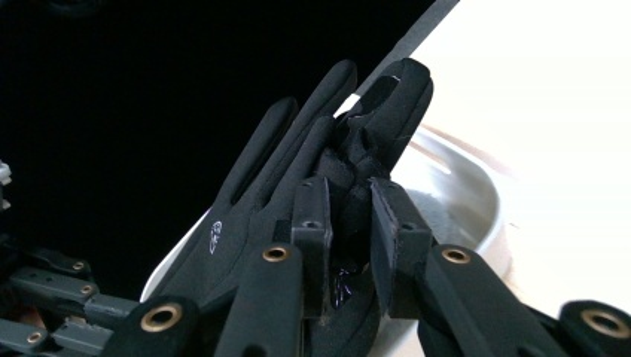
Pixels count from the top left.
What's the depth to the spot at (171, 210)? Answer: 93.0 centimetres
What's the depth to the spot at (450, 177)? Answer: 24.4 centimetres
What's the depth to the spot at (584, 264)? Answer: 21.1 centimetres
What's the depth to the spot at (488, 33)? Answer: 35.6 centimetres
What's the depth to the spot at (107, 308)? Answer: 17.1 centimetres
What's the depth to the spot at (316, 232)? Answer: 7.5 centimetres
